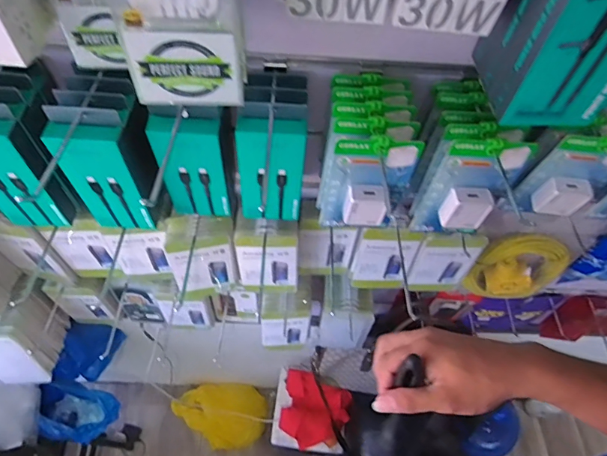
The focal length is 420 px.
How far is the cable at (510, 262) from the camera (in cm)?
75.3
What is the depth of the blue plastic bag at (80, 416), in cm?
105.9
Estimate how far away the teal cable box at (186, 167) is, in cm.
47.4
